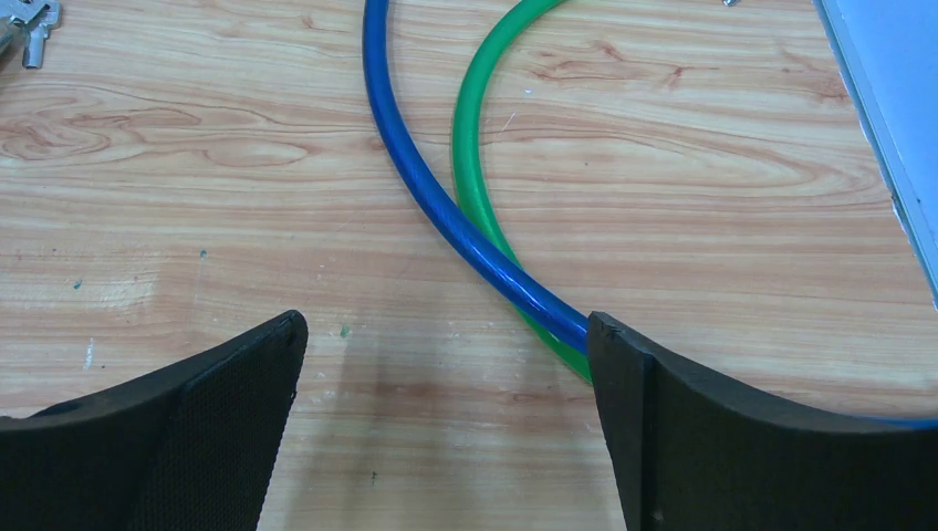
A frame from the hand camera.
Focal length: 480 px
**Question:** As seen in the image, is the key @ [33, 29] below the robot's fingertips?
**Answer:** no

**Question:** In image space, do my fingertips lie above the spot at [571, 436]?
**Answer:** yes

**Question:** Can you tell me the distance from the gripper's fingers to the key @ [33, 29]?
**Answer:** 9.7 inches

